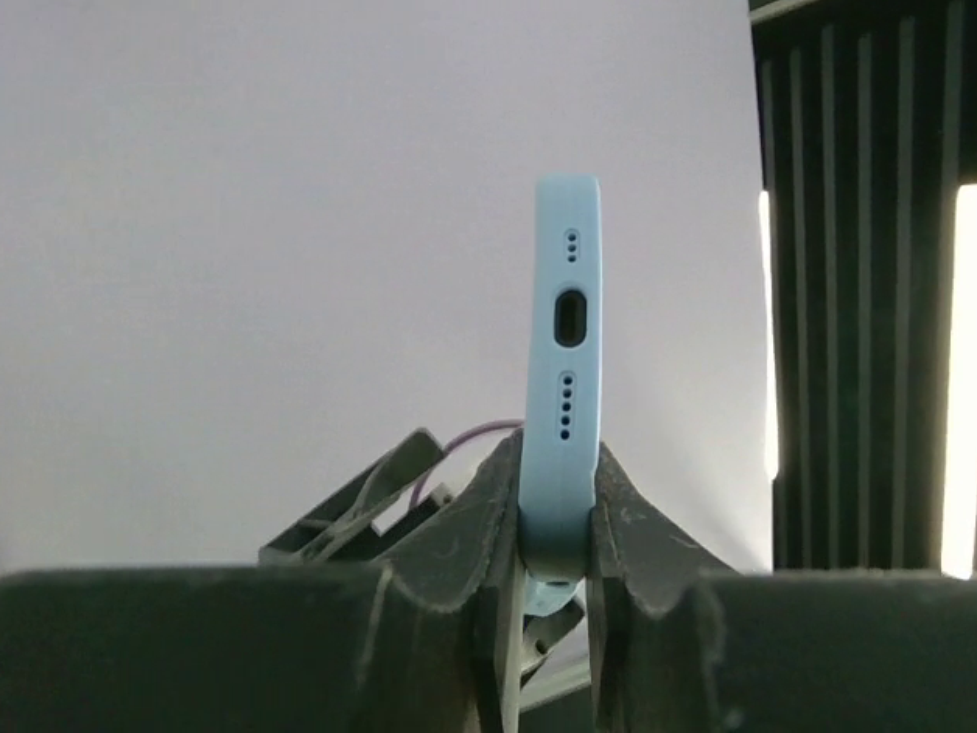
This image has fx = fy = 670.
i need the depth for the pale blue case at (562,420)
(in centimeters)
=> 11.5 centimeters
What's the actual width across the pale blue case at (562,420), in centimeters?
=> 1.2 centimeters
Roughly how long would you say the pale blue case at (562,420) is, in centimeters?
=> 7.6 centimeters
